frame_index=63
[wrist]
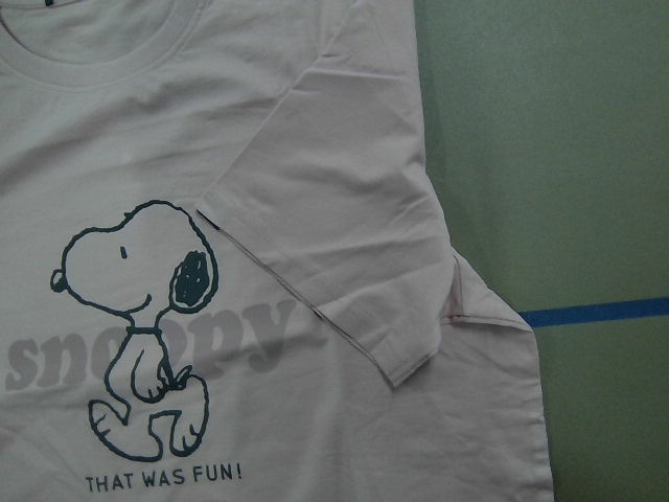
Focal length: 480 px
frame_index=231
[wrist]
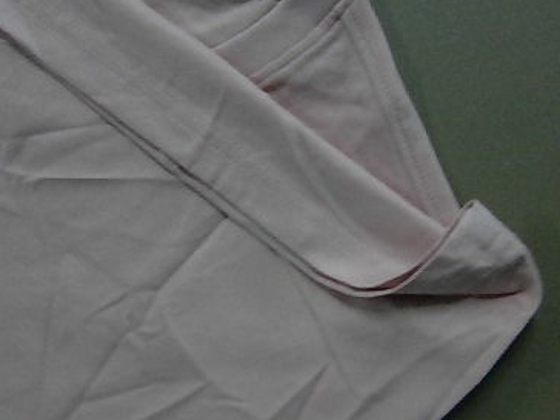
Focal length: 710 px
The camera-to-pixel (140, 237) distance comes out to twenty-eight centimetres.
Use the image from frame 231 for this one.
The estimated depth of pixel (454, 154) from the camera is twenty-seven centimetres.
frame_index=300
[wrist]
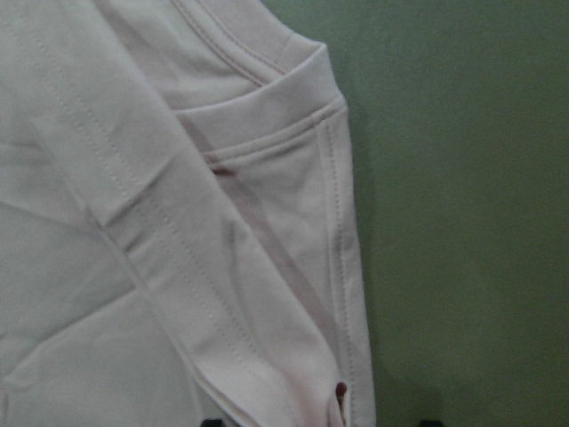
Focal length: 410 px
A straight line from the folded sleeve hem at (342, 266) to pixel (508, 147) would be seven centimetres long.
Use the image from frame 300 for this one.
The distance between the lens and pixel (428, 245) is fifteen centimetres.
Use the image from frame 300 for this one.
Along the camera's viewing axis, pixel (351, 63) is fifteen centimetres out.
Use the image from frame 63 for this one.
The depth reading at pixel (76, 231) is thirty-three centimetres.
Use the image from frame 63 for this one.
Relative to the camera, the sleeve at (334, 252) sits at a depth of thirty centimetres.
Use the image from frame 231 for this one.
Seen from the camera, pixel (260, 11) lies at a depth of twenty-seven centimetres.
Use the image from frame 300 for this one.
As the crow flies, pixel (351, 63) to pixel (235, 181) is six centimetres.
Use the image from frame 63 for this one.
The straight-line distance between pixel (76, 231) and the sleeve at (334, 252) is eighteen centimetres.
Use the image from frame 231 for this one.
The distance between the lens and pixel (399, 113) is twenty-seven centimetres.
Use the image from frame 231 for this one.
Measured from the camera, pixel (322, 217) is twenty-seven centimetres away.
